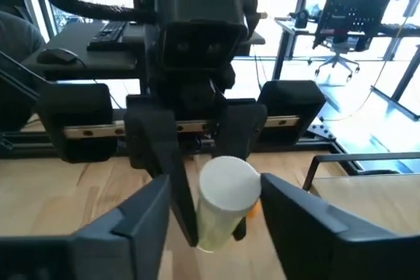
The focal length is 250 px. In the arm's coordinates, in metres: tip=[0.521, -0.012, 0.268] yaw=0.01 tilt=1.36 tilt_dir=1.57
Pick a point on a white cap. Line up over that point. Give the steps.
White cap: at (229, 185)
Spot straight below the gripper: (219, 183)
Gap right in the image ≈ 0.004 m
Gap up in the image ≈ -0.005 m
Image right, in the arm's axes = (cos(yaw), sin(yaw)) = (cos(0.01), sin(0.01)) = (1.000, 0.010)
Image up, in the arm's axes = (-sin(yaw), cos(yaw)) = (-0.010, 1.000)
Move = gap right × image right + gap up × image up = 0.004 × (1.000, 0.010) + (-0.005) × (-0.010, 1.000) = (0.004, -0.005) m
Target = tip + move = (0.521, -0.012) + (0.004, -0.005) = (0.525, -0.017) m
Length of the move = √(0.004² + (-0.005)²) = 0.006 m
Lined up before moving (within 0.02 m)? 0.006 < 0.02, so yes
